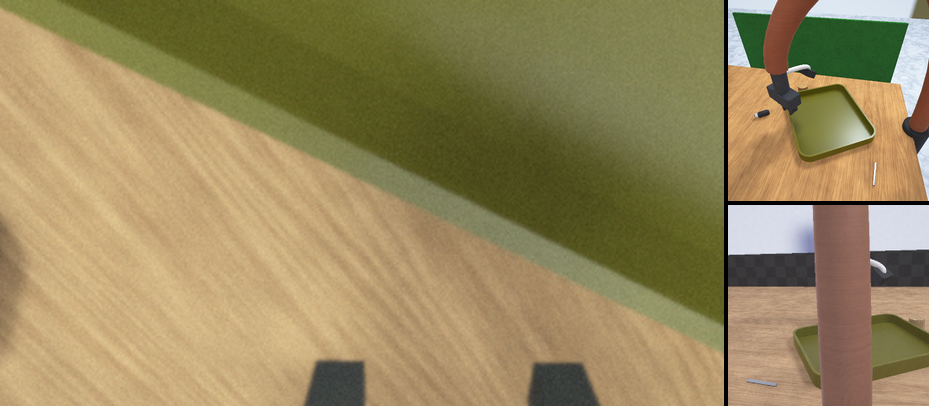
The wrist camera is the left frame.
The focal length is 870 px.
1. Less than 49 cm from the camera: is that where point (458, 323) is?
Yes.
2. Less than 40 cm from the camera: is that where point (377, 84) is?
Yes.
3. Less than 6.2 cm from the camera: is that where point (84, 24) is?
No.
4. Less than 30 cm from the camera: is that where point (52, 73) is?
Yes.
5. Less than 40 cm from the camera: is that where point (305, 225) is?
Yes.
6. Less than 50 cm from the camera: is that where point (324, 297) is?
Yes.
